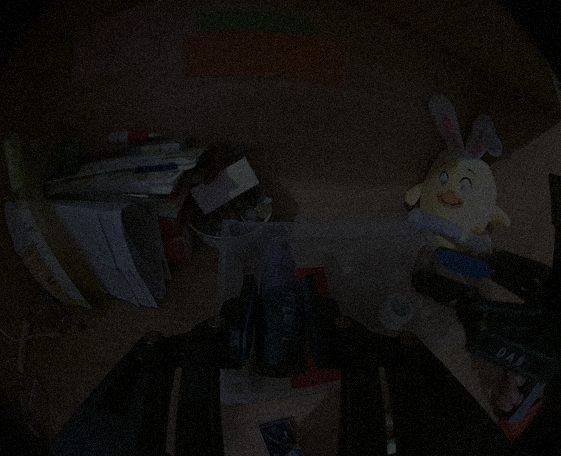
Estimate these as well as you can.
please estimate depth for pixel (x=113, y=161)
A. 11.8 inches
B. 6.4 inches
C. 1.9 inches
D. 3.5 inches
B
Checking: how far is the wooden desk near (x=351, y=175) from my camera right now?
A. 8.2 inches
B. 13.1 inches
B
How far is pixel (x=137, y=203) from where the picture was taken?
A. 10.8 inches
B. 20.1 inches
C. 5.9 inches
C
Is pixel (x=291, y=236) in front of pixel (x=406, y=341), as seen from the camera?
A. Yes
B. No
B
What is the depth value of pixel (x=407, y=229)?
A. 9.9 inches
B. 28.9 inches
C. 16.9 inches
A
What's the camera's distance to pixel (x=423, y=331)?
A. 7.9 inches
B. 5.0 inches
A
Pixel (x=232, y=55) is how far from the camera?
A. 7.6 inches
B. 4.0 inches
A
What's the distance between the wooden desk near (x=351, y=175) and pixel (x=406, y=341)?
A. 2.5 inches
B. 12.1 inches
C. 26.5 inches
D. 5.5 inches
B
